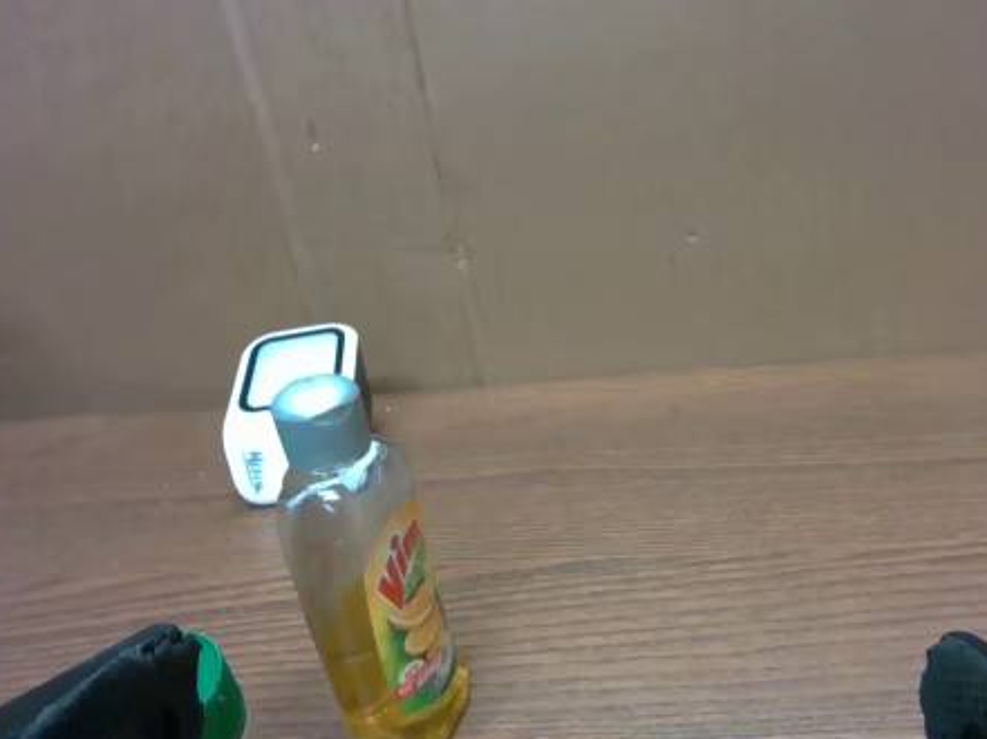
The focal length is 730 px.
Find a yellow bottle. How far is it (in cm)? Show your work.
Pixel: (348, 513)
Opposite edges: (298, 589), (428, 553)
Apparent size = √((428 − 298)² + (589 − 553)²) = 135 px
Physical size ≈ 4.9 cm
Distance from the camera = focal length × physical size ÷ apparent size = 730 × 4.9 ÷ 135 = 26.5 cm
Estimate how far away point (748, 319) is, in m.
0.604
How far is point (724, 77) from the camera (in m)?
0.527
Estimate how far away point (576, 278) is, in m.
0.606
